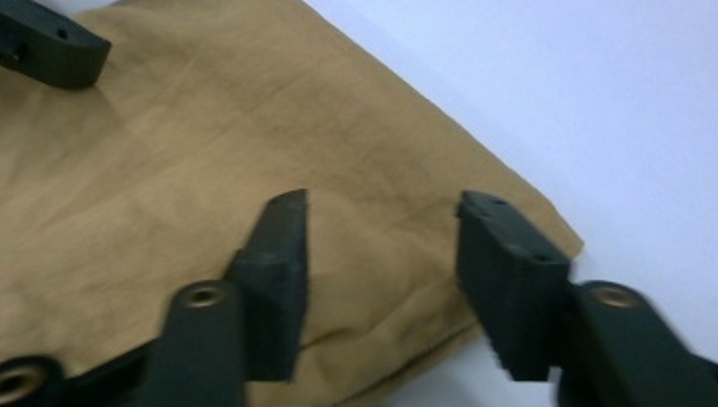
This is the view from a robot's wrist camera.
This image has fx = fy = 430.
**Please compare the spot at pixel (709, 199) and the spot at pixel (643, 32) and say which is nearer to the camera.**
spot at pixel (709, 199)

**Check whether the distance from the camera to the spot at pixel (187, 322) exceeds 0.04 m. Yes or no?**
yes

**I'd like the distance from the camera to the spot at pixel (617, 253). Give it in meters. A rough figure will do. Number only.**
0.14

**What's the camera depth reading for the spot at pixel (433, 394)? Give it in meters. A rough figure will do. Number only.**
0.12

**Compute the depth of the spot at pixel (504, 324) in camera coordinates. Give it in meters. A rough figure will do. Number only.**
0.07

**What is the distance between the spot at pixel (504, 324) and the spot at pixel (84, 82), measured point to point? Give it in meters. A rough figure will do. Number only.**
0.16

**Find the distance between the spot at pixel (709, 199) and the spot at pixel (617, 253). Give it in meters. A rough figure will do. Number only.**
0.04

